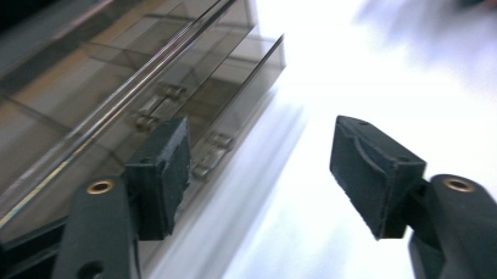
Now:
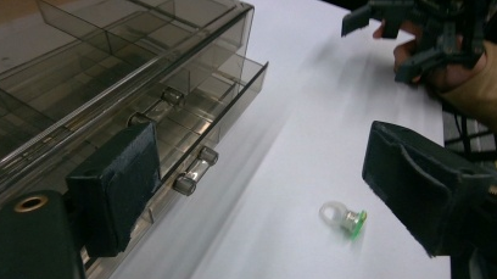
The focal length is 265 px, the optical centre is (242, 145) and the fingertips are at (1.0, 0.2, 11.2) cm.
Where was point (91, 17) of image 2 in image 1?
[120, 43]
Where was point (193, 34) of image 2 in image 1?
[188, 26]
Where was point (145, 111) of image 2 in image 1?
[151, 111]
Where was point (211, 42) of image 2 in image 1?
[208, 27]
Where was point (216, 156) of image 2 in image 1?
[231, 141]
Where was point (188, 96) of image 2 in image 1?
[200, 88]
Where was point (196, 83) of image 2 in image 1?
[207, 73]
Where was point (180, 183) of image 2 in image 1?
[195, 171]
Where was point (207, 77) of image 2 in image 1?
[220, 64]
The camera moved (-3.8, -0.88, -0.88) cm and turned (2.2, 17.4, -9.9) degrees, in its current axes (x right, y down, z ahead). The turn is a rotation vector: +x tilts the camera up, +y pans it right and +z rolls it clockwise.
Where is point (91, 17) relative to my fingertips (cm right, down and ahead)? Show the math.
Match in image 1: (120, 43)
Lens distortion: small
Corrected for the turn = (120, 43) rotated by (-2.2, -17.4, 9.9) degrees = (31, 4)
Parallax in x = 31 - 91 = -60 px
Pixels from centre = 31 - 242 = -211 px
Depth = (focal length * move right - pixels from centre * move ahead) / parallax = (265 * (-3.8) - (-211) * (-0.88)) / (-60) = (-1007 - 185.68) / (-60) = -1192.68 / (-60) = 19.9 cm
Right of the camera = (x - centre x) * depth / focal length = (91 - 242) * 19.9 / 265 = -11.3 cm
Down from the camera = (y - centre y) * depth / focal length = (17 - 145) * 19.9 / 265 = -9.6 cm
Offset = (right, down, depth) - fingertips = (-11.3, -9.6, 19.9) - (1.0, 0.2, 11.2) = (-12.3, -9.8, 8.7) cm
Between the fingers? no
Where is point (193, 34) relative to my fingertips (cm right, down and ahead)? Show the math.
Match in image 1: (188, 26)
Lens distortion: small
Corrected for the turn = (188, 26) rotated by (-2.2, -17.4, 9.9) degrees = (122, 11)
Parallax in x = 122 - 193 = -71 px
Pixels from centre = 122 - 242 = -120 px
Depth = (focal length * move right - pixels from centre * move ahead) / parallax = (265 * (-3.8) - (-120) * (-0.88)) / (-71) = (-1007 - 105.6) / (-71) = -1112.6 / (-71) = 15.7 cm
Right of the camera = (x - centre x) * depth / focal length = (193 - 242) * 15.7 / 265 = -2.9 cm
Down from the camera = (y - centre y) * depth / focal length = (34 - 145) * 15.7 / 265 = -6.6 cm
Offset = (right, down, depth) - fingertips = (-2.9, -6.6, 15.7) - (1.0, 0.2, 11.2) = (-3.9, -6.8, 4.5) cm
Between the fingers? no
